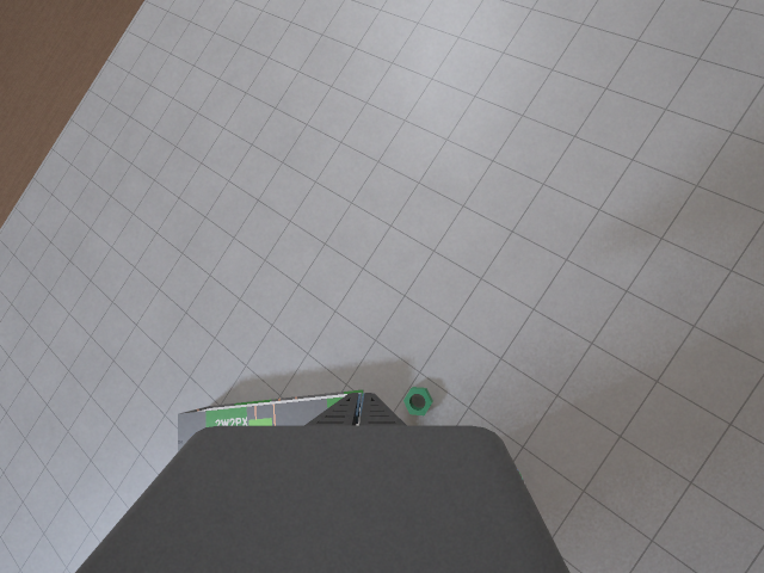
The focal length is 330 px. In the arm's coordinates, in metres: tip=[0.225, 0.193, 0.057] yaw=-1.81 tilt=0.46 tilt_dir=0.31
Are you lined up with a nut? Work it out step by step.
Nut: at (412, 406)
Spot straight below the gripper: (406, 373)
Offset right in the picture ≈ 0.005 m
Offset up in the picture ≈ -0.025 m
Picture right, in the arm's axes = (cos(yaw), sin(yaw)) = (cos(-1.81), sin(-1.81)) = (-0.237, -0.972)
Picture up, in the arm's axes = (-sin(yaw), cos(yaw)) = (0.972, -0.237)
Move = offset right × picture right + offset up × picture up = 0.005 × (-0.237, -0.972) + (-0.025) × (0.972, -0.237) = (-0.025, 0.001) m
Target = tip + move = (0.225, 0.193) + (-0.025, 0.001) = (0.200, 0.194) m
Length of the move = √((-0.025)² + 0.001²) = 0.025 m
Lined up (within 0.02 m)? 0.025 ≥ 0.02, so no
